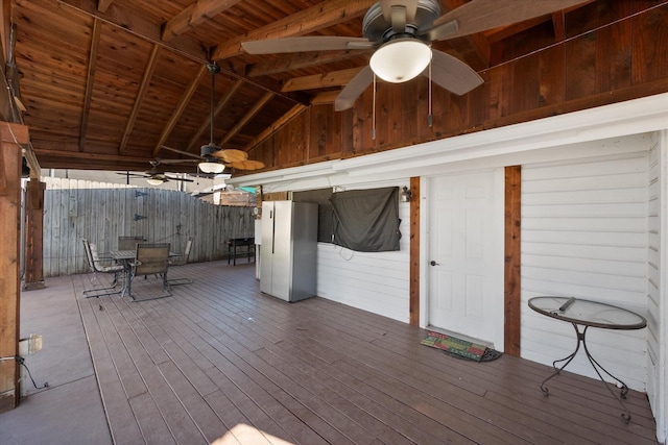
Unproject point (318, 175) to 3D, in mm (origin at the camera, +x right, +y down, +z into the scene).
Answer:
(-270, -837, 4934)

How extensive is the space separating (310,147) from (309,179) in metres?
0.66

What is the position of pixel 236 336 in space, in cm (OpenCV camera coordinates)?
(-122, 143, 347)

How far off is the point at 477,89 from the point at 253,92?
361 centimetres

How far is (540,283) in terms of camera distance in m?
2.88

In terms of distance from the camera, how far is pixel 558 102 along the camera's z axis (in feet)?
7.47

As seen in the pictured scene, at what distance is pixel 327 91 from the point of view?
4598mm

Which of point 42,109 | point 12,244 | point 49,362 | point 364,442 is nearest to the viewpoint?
point 364,442

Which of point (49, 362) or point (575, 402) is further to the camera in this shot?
point (49, 362)

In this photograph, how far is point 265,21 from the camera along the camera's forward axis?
3.06m

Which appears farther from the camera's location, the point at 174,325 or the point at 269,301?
the point at 269,301

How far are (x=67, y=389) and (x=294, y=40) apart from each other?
11.1 feet

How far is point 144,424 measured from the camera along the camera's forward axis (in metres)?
2.00

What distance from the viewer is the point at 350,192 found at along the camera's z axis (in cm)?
464

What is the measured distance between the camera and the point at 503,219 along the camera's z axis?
10.2ft

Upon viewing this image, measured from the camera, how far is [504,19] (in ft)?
4.75

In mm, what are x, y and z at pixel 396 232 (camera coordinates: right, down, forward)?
(904, 152, 4031)

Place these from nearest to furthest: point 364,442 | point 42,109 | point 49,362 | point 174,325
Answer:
point 364,442 → point 49,362 → point 174,325 → point 42,109

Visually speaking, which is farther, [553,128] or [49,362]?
[49,362]

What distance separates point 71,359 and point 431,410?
3590 millimetres

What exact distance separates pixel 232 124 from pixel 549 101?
5.34m

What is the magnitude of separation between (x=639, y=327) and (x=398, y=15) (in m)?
2.58

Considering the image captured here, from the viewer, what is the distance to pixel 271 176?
5695mm
